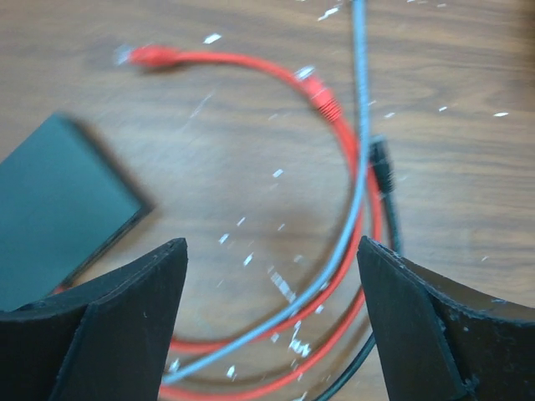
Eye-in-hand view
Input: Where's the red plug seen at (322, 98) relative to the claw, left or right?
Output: Right
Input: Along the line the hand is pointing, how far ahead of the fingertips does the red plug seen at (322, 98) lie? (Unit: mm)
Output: 135 millimeters
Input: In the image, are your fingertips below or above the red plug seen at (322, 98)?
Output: Below
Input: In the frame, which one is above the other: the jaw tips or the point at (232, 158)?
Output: The point at (232, 158)
